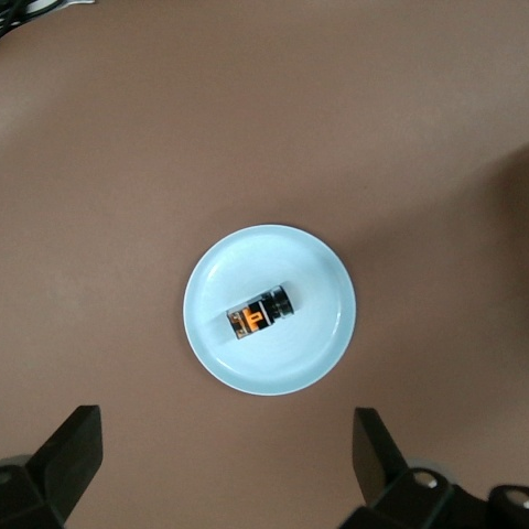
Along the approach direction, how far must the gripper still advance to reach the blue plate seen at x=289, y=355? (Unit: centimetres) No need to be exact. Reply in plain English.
Roughly 31 cm.

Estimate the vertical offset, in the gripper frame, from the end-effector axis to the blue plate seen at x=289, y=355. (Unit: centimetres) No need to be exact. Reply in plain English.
It's 6 cm down in the gripper's frame.

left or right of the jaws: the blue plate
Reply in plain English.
Right, that's it.

